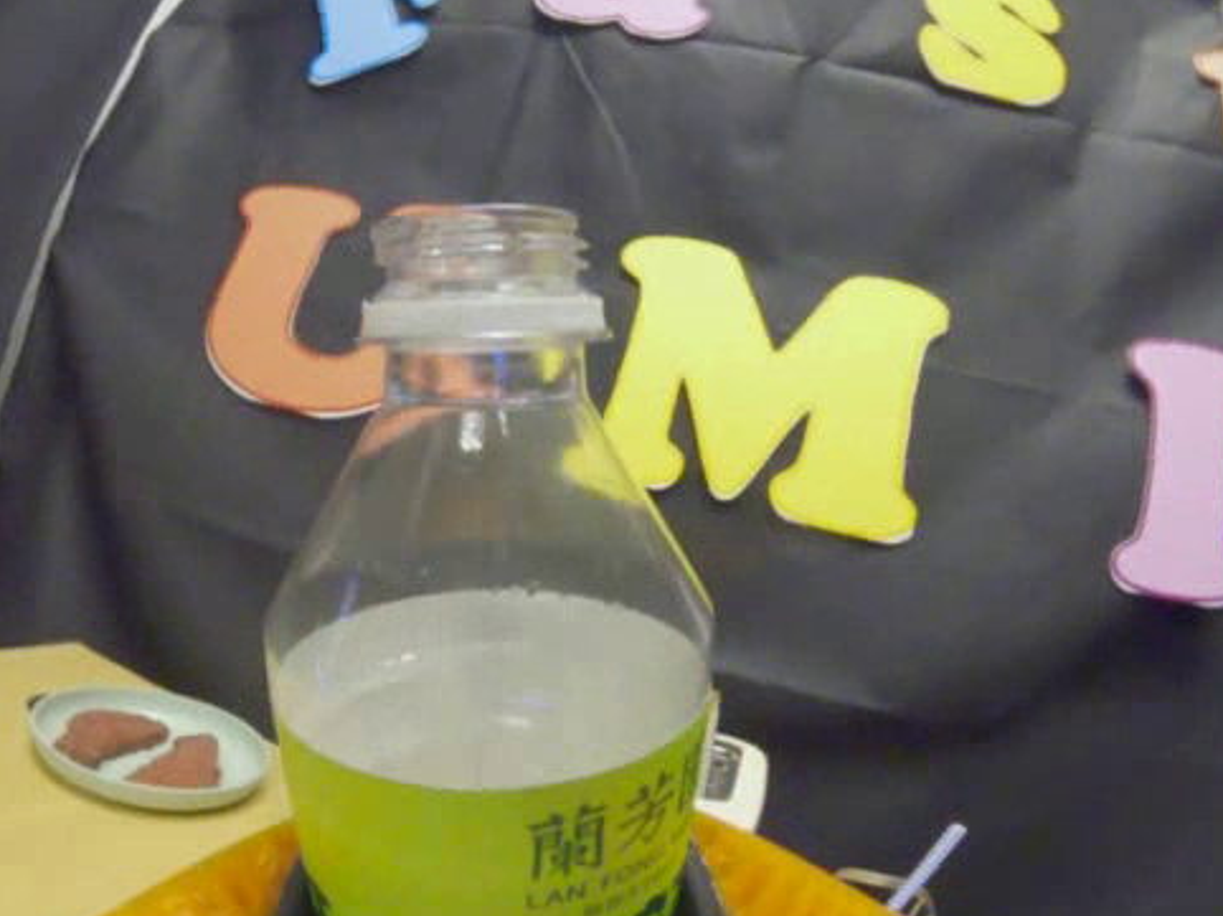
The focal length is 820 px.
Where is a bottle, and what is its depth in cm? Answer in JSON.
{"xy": [488, 615], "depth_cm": 9.7}
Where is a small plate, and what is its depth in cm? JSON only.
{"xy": [59, 704], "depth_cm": 62.1}
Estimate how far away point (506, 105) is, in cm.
83.8
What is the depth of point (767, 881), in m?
0.114
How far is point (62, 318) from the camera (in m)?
0.888
